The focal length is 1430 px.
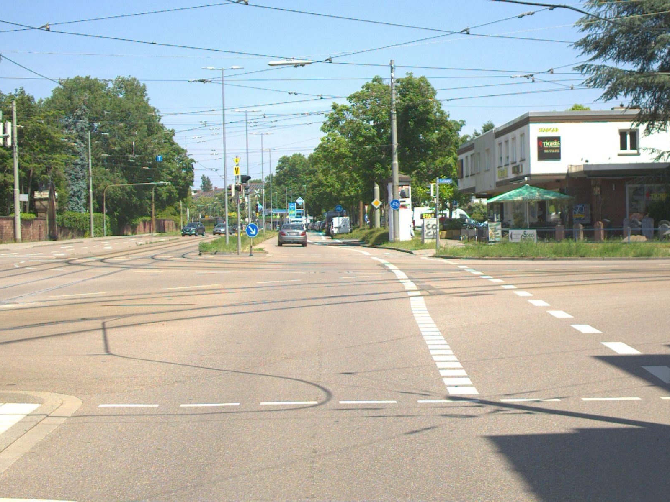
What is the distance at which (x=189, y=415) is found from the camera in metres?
11.4

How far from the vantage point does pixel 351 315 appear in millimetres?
22719

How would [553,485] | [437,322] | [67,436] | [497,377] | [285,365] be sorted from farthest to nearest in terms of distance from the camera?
[437,322] → [285,365] → [497,377] → [67,436] → [553,485]

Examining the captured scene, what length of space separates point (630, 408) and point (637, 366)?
124 inches

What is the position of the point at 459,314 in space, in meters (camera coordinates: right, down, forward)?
(1.97, 1.00, 22.69)

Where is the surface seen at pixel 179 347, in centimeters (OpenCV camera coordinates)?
(-187, 114, 1723)

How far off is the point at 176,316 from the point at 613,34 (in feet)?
154

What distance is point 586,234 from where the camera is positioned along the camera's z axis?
64.1 meters

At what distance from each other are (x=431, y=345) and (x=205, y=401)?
5.46m

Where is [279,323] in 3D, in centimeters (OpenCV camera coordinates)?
(-81, 106, 2101)

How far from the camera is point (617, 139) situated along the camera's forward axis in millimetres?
76466

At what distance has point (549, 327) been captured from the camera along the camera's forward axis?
64.2ft

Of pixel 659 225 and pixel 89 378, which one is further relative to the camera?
pixel 659 225

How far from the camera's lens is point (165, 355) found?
53.5 ft

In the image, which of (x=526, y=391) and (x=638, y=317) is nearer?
(x=526, y=391)

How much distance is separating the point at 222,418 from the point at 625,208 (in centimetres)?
6454

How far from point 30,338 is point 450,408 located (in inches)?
344

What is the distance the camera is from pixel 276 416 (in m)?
11.4

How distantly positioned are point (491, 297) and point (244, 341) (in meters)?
9.81

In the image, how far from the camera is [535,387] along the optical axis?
13.0 metres

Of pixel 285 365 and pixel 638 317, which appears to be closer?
pixel 285 365

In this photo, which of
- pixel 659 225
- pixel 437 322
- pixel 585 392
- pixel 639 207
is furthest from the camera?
pixel 639 207

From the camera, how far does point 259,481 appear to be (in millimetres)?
8492
